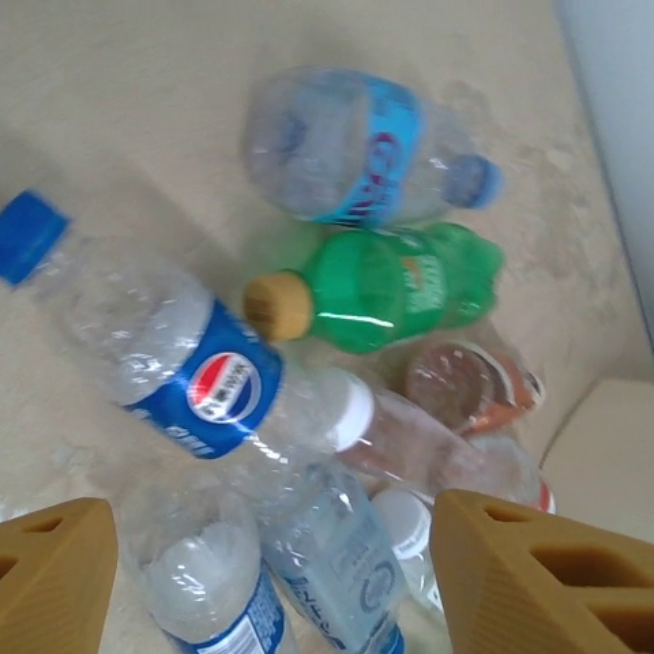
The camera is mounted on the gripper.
- To crop away whatever lies beyond the Pepsi bottle @ (161, 356), on the side opposite the green bottle @ (384, 288), which edge of the image would you trim, left or right?
- Left
- Scanning the image column by column from right to left, which do you reach first, the green bottle @ (384, 288) or the Pepsi bottle @ (161, 356)?
- The green bottle
